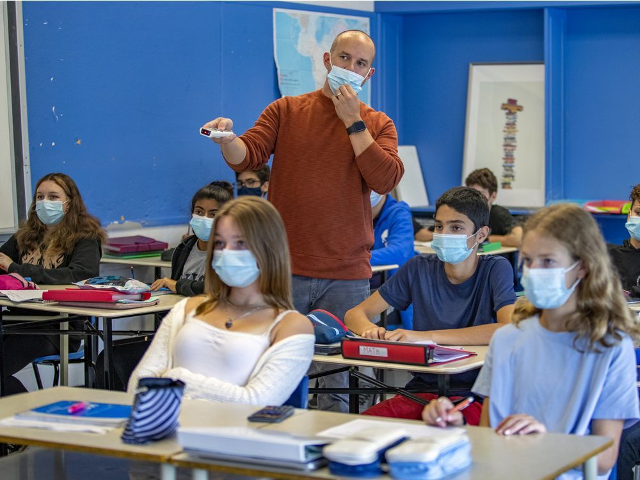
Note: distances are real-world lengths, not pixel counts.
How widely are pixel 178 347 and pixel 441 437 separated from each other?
93 cm

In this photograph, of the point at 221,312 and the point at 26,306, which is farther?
the point at 26,306

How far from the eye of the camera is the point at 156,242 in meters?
5.16

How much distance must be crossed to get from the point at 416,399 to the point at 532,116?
429cm

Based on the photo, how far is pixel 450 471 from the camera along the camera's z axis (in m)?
1.63

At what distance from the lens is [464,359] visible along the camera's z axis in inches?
109

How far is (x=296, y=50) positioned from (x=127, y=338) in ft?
9.34

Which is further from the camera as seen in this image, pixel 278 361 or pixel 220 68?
pixel 220 68

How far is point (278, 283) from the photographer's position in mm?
2441

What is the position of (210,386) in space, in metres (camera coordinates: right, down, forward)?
(-0.28, 0.37, 2.27)

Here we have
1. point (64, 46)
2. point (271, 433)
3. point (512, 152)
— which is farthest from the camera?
point (512, 152)

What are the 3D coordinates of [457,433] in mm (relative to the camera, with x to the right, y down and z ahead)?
(263, 371, 1729)

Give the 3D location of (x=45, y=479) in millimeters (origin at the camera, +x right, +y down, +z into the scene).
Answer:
(-674, 589, 2217)

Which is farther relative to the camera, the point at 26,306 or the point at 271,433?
the point at 26,306

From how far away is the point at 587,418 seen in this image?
6.73 feet

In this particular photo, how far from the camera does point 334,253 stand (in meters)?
3.34

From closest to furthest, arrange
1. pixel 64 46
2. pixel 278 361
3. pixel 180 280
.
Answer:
pixel 278 361
pixel 180 280
pixel 64 46

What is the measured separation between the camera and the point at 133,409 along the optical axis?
1.84m

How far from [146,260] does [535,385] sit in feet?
10.6

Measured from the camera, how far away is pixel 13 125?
463cm

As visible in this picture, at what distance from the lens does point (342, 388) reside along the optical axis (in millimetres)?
3354

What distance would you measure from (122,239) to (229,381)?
2.96m

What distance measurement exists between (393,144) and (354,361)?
3.34 feet
